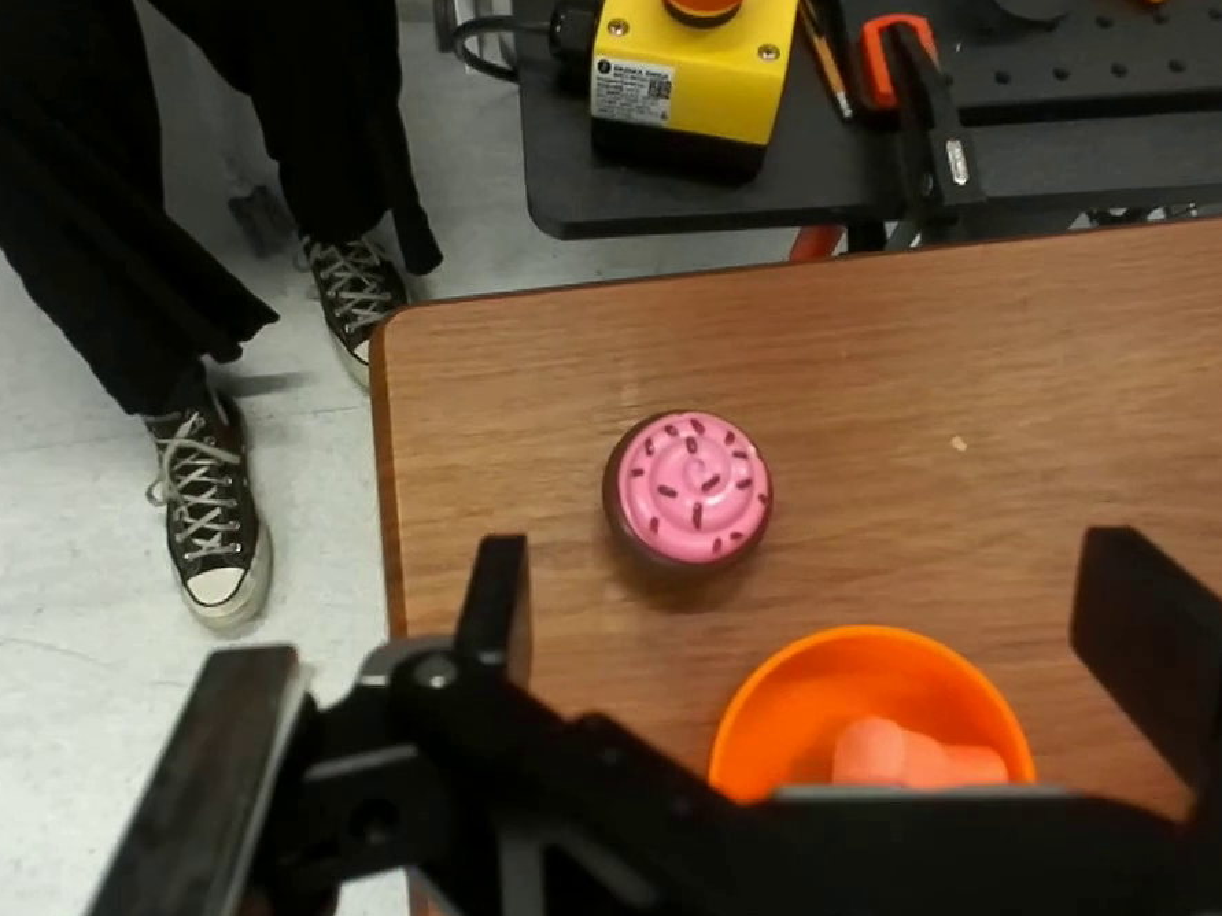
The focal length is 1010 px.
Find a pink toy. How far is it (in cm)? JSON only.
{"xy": [685, 477], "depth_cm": 27.9}
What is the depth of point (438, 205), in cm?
118.1
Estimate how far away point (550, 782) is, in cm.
8.8
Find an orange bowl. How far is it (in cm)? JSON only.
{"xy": [855, 673], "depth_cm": 30.3}
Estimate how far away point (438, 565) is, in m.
0.32
